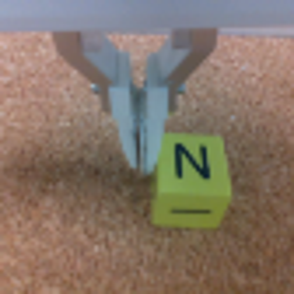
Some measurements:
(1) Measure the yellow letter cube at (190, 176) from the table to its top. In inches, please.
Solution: 1.4 in
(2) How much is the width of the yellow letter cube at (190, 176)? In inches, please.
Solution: 1.4 in
